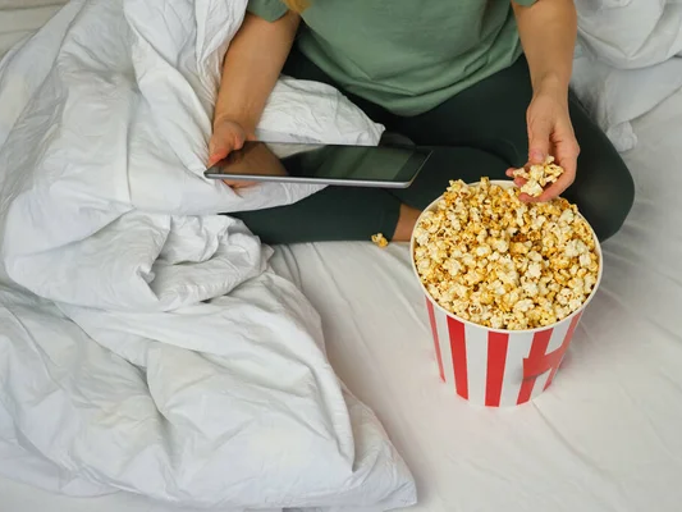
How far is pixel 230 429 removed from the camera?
0.82 meters

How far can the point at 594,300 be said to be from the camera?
102 centimetres

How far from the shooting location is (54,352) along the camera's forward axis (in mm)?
906

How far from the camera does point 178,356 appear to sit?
887 mm

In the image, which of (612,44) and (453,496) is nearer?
(453,496)

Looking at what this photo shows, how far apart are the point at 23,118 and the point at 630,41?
0.81 metres

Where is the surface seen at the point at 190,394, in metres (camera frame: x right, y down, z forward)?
(-0.15, 0.14, 0.84)

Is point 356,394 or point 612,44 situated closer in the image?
point 356,394

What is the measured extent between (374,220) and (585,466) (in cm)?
40

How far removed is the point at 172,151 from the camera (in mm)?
940

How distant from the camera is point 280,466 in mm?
802

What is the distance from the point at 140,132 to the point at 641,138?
687mm

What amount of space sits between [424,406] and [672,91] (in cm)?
60

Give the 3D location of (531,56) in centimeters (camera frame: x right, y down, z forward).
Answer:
(23, -24, 98)

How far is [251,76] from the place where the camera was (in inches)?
40.0

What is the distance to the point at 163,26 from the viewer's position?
3.23ft

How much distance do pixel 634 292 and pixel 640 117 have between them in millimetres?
309

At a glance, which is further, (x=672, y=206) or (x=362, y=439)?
(x=672, y=206)

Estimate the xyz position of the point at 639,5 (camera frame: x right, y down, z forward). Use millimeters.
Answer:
(402, -338, 1118)

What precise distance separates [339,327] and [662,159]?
50 cm

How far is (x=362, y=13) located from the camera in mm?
973
